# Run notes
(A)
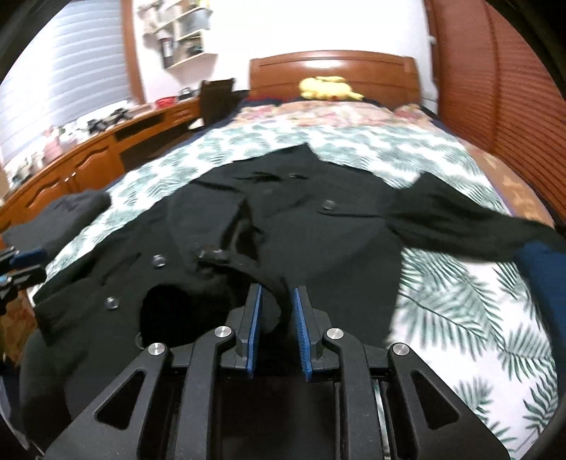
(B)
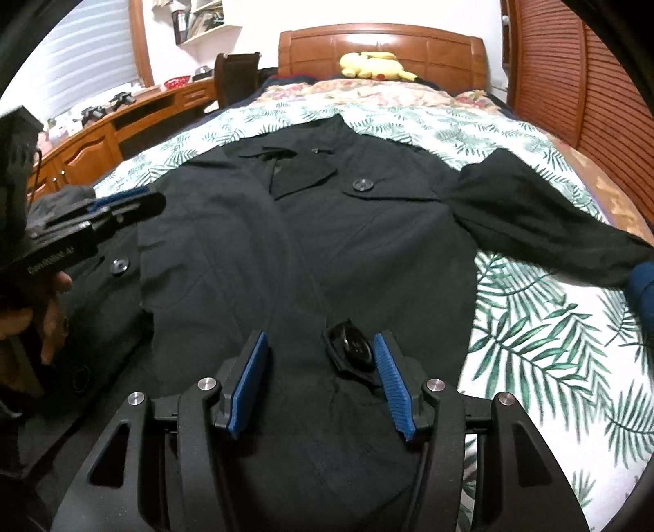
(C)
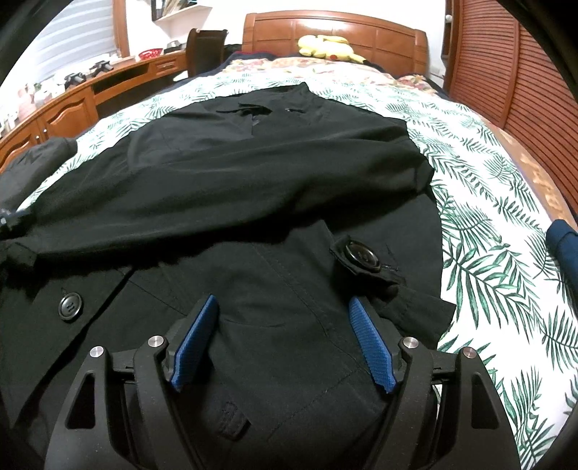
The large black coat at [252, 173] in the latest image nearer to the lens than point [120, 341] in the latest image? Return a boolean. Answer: False
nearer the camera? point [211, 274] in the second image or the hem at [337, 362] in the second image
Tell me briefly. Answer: The hem at [337, 362] in the second image.
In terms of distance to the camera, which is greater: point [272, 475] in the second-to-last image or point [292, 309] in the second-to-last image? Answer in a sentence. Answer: Point [292, 309] in the second-to-last image is further away.
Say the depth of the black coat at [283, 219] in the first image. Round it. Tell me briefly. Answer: 34 centimeters, roughly.
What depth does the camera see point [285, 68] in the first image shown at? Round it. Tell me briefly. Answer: About 147 centimeters from the camera.
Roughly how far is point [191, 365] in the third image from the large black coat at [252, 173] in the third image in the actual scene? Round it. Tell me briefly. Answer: About 12 centimeters.
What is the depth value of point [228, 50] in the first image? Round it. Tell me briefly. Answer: Somewhere near 151 centimeters.
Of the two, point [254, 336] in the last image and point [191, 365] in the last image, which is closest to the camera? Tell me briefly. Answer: Point [191, 365] in the last image, I think.
